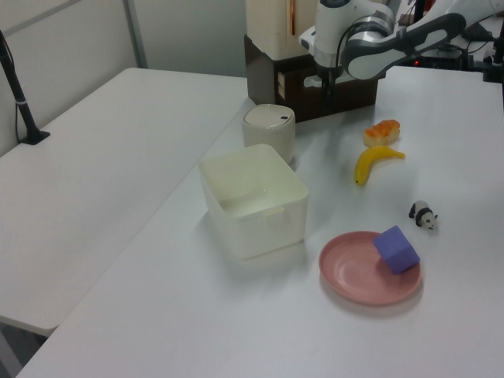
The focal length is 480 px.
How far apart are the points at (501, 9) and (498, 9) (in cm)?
0.5
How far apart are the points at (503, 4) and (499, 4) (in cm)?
0.7
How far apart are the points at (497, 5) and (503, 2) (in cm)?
1.2
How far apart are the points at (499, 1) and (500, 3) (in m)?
0.004
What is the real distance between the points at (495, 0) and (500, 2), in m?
0.010
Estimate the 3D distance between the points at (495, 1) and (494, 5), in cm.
0.9
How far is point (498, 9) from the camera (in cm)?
90.3
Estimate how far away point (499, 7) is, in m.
0.898
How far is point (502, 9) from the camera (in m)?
0.907
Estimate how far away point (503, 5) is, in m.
0.891
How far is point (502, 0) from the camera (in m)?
0.881
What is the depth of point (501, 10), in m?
0.910
